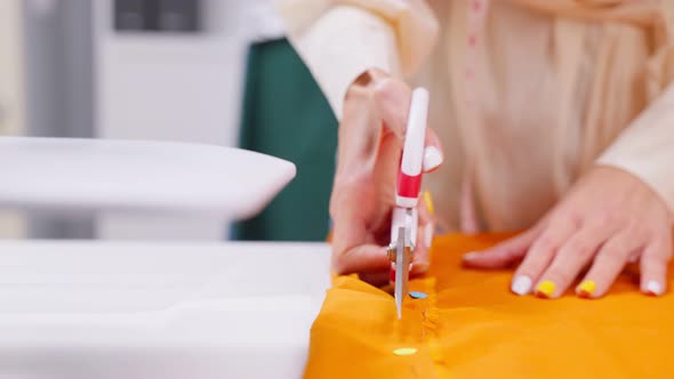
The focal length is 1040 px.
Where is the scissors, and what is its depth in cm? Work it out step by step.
Location: (408, 198)
Endpoints: (399, 316), (419, 88)
Span in the image = sqrt((419 - 399)^2 + (316 - 88)^2) = 229 px
Real span ≈ 14.0 cm
Distance from the camera = focal length * real span / span in the image = 1040 * 14.0 / 229 = 63.6 cm
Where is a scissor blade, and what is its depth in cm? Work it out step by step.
Location: (401, 268)
Endpoints: (399, 317), (402, 227)
Span in the image = sqrt((402 - 399)^2 + (317 - 227)^2) = 90 px
Real span ≈ 5.5 cm
Distance from the camera = focal length * real span / span in the image = 1040 * 5.5 / 90 = 63.6 cm
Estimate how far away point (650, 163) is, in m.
0.813
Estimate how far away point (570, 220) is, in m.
0.796
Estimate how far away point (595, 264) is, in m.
0.752
